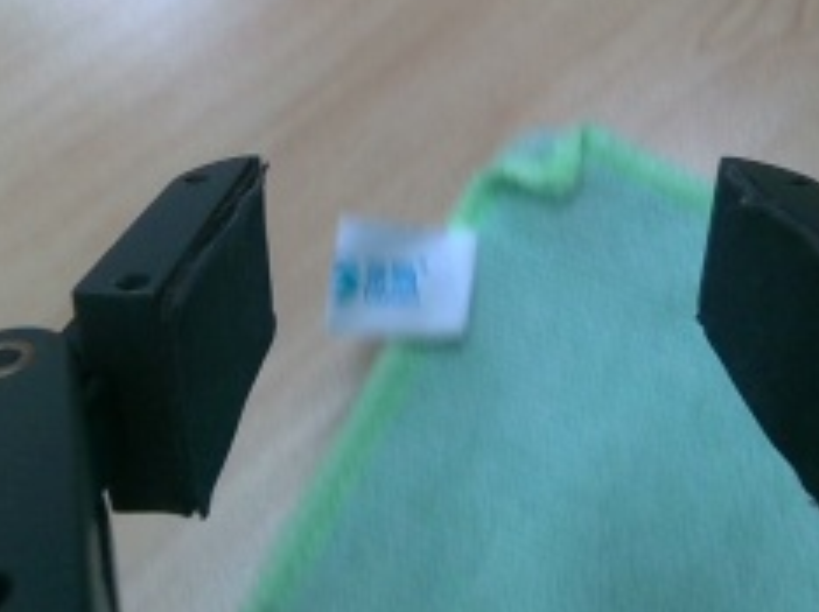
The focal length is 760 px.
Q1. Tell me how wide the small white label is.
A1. Roughly 29 millimeters.

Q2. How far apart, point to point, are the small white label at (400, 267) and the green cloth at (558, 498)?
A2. approx 57 millimeters

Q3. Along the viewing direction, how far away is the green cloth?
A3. I'd estimate 141 millimeters.

